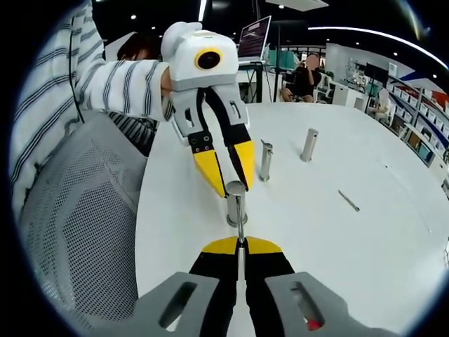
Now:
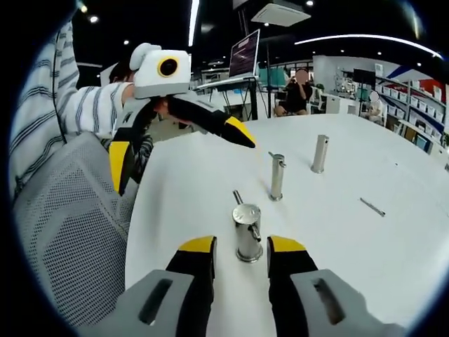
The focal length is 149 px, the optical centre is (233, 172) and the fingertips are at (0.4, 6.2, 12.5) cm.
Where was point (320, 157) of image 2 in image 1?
[309, 148]
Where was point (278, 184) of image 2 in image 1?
[266, 168]
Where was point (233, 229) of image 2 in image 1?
[224, 198]
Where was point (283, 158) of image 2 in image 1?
[272, 147]
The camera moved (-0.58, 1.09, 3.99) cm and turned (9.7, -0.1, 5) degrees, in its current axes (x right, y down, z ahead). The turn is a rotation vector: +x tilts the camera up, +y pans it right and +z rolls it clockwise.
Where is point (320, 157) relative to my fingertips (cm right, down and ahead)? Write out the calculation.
Match in image 1: (309, 148)
Lens distortion: too large to triangulate
Depth by eye ≈ 21.7 cm
Right of the camera ≈ 14.5 cm
Down from the camera ≈ -2.4 cm
Offset = (right, down, depth) - fingertips = (14.5, -2.4, 21.7) - (0.4, 6.2, 12.5) = (14.1, -8.6, 9.2) cm
Between the fingers? no
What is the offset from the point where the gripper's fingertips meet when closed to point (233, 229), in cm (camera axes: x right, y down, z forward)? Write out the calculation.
Match in image 1: (224, 198)
Lens distortion: small
With the camera's turn undone = (224, 198) rotated by (-9.7, 0.1, -5) degrees = (227, 226)
Shift in x = 227 - 233 = -6 px, too small to triangulate
Depth by eye ≈ 15.9 cm
Right of the camera ≈ -0.1 cm
Down from the camera ≈ 6.4 cm
Offset = (right, down, depth) - fingertips = (-0.1, 6.4, 15.9) - (0.4, 6.2, 12.5) = (-0.5, 0.2, 3.4) cm
Between the fingers? no
